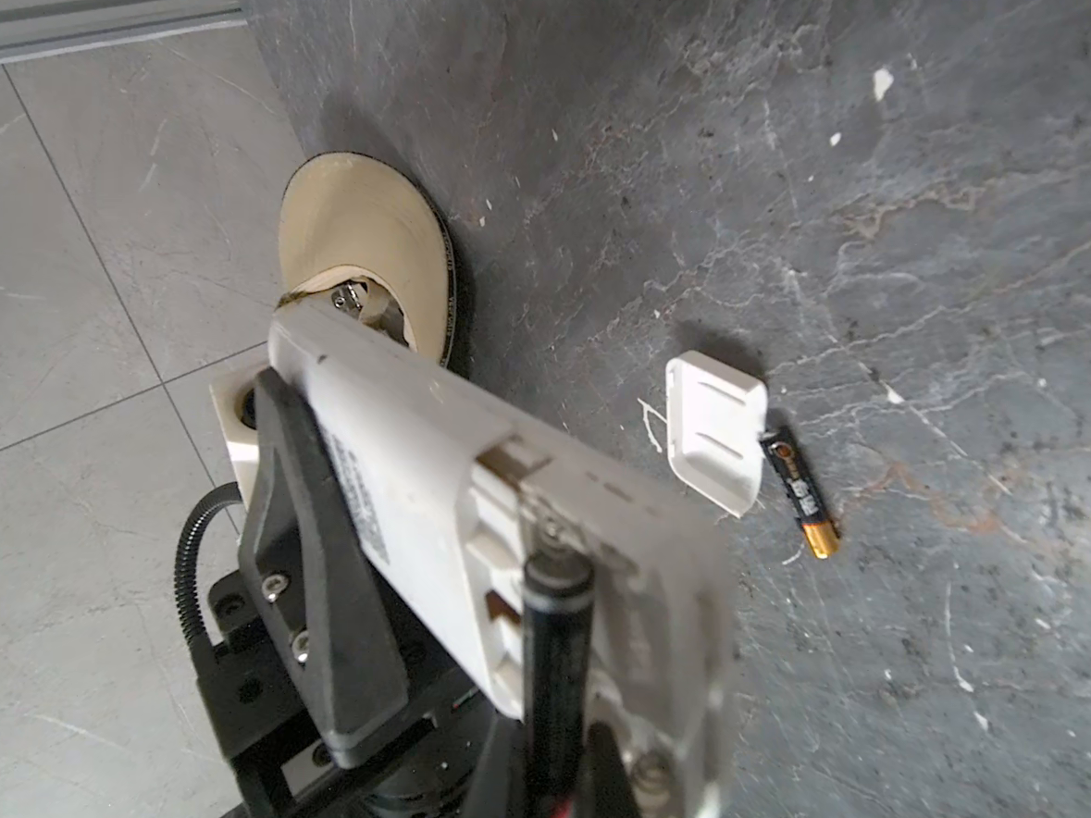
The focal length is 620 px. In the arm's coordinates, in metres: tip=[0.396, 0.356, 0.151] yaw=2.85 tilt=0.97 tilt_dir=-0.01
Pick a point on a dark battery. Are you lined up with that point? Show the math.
Dark battery: pixel (559, 655)
Going straight down, the gripper lands at: (988, 391)
Offset right in the picture: about 0.000 m
Offset up in the picture: about 0.026 m (as if seen from straight overhead; perspective puts the point's pixel below the landing spot)
Picture right, in the arm's axes = (cos(yaw), sin(yaw)) = (cos(2.85), sin(2.85)) = (-0.958, 0.287)
Picture up, in the arm's axes = (-sin(yaw), cos(yaw)) = (-0.287, -0.958)
Move = offset right * picture right + offset up * picture up = 0.000 * (-0.958, 0.287) + 0.026 * (-0.287, -0.958) = (-0.007, -0.025) m
Goal = tip + move = (0.396, 0.356) + (-0.007, -0.025) = (0.389, 0.331) m
Length of the move = sqrt((-0.007)^2 + (-0.025)^2) = 0.026 m
Lined up (within 0.02 m)? 0.026 >= 0.02, so no
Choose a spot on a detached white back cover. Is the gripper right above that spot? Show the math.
Detached white back cover: pixel (713, 445)
Going straight down, the gripper lands at: (988, 391)
Offset right in the picture: about -0.072 m
Offset up in the picture: about -0.072 m
Picture right, in the arm's axes = (cos(yaw), sin(yaw)) = (cos(2.85), sin(2.85)) = (-0.958, 0.287)
Picture up, in the arm's axes = (-sin(yaw), cos(yaw)) = (-0.287, -0.958)
Move = offset right * picture right + offset up * picture up = -0.072 * (-0.958, 0.287) + (-0.072) * (-0.287, -0.958) = (0.090, 0.048) m
Goal = tip + move = (0.396, 0.356) + (0.090, 0.048) = (0.486, 0.404) m
Length of the move = sqrt(0.090^2 + 0.048^2) = 0.102 m
Lined up (within 0.02 m)? 0.102 >= 0.02, so no
